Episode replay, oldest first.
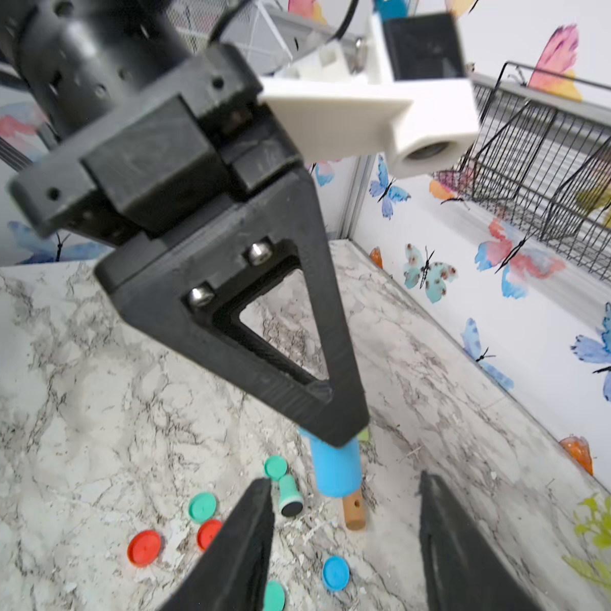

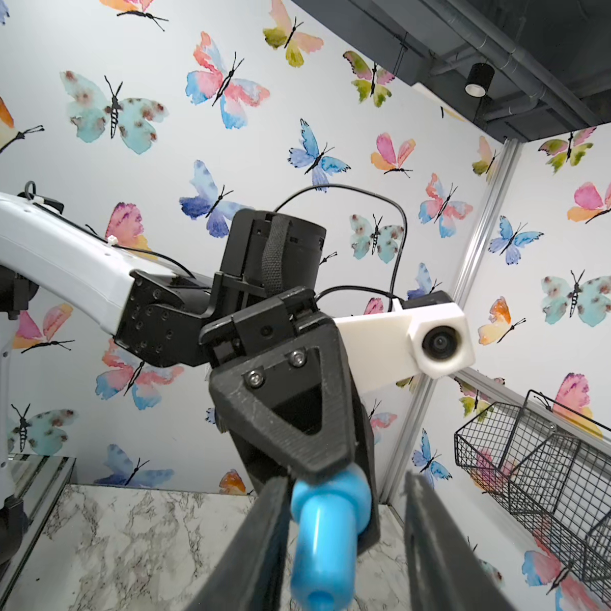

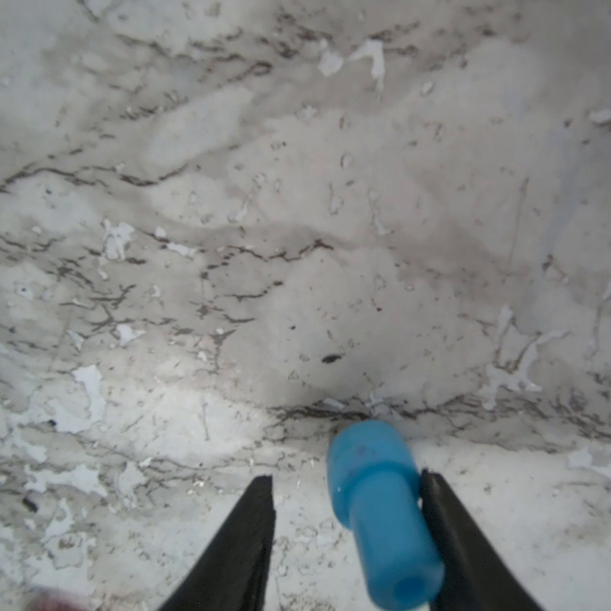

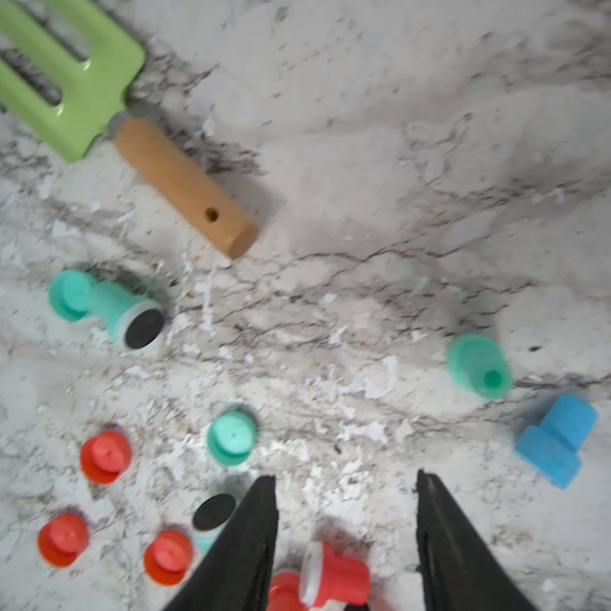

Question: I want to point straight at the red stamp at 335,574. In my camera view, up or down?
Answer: In the picture, down.

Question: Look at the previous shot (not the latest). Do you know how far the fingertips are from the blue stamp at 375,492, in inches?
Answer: It's 0.7 inches.

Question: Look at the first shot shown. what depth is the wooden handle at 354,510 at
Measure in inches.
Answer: The camera is 14.1 inches from the wooden handle at 354,510.

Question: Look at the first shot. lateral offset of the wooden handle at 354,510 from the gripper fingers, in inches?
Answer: Close to 0.7 inches to the right.

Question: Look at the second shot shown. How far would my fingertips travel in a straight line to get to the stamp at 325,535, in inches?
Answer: That's about 0.4 inches.

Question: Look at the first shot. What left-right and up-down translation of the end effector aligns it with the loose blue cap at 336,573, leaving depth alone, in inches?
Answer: Translate 0.1 inches to the left and 11.1 inches down.

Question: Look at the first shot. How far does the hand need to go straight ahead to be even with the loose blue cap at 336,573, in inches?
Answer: About 5.0 inches.

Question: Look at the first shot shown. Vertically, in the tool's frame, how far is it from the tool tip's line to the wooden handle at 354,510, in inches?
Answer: Target offset 10.0 inches down.

